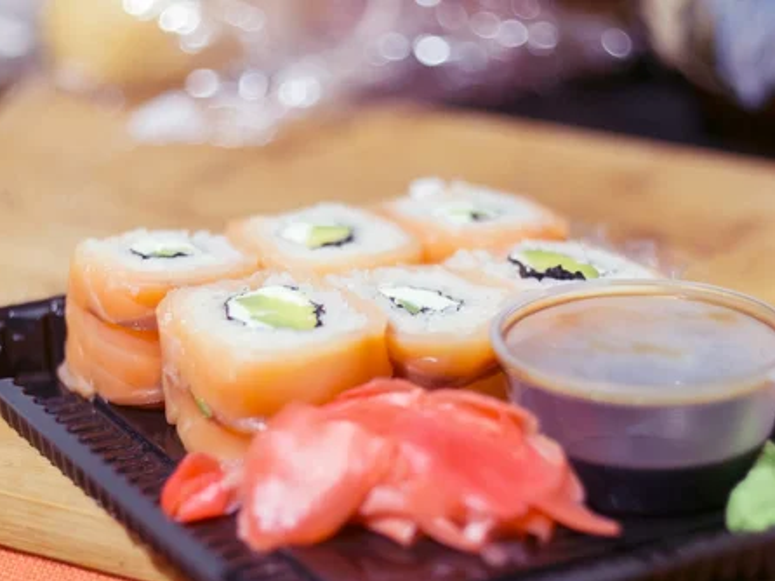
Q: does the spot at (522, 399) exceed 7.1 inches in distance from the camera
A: yes
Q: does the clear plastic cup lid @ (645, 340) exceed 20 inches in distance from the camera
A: no
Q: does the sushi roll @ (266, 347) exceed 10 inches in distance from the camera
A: yes
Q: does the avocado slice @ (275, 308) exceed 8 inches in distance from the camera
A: yes
